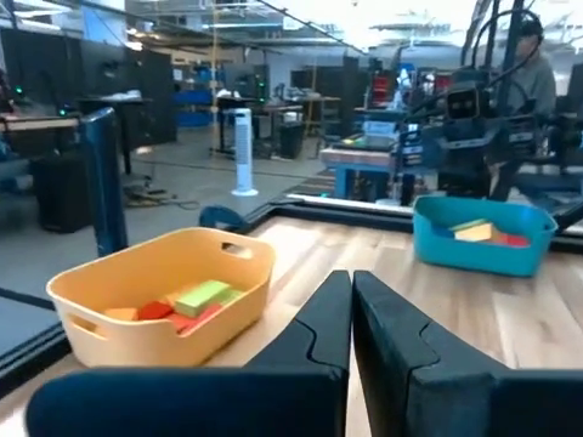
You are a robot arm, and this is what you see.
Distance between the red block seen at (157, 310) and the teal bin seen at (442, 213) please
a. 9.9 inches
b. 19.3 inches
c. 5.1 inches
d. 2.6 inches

b

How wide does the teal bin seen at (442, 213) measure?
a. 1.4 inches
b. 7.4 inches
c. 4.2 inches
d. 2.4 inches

b

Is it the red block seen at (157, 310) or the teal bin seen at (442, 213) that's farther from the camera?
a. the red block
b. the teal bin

b

